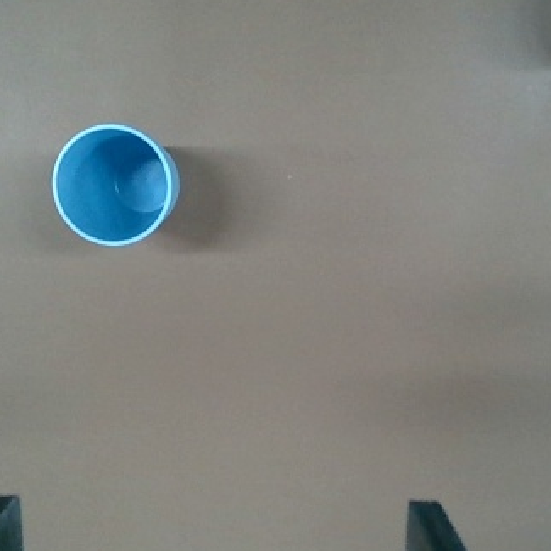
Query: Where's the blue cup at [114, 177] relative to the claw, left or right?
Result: With respect to the fingers, the blue cup at [114, 177] is located on the left.
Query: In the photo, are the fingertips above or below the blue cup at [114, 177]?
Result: In the photo, the fingertips are below the blue cup at [114, 177].
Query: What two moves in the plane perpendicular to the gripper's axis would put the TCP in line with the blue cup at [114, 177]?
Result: The alignment correction needed for the blue cup at [114, 177] in the end effector's frame is 105 millimetres left and 97 millimetres up.
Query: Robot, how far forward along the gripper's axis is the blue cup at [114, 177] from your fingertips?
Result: Ignoring sideways offset, the blue cup at [114, 177] is ahead of the fingertips along the gripper's pointing direction by 376 millimetres.
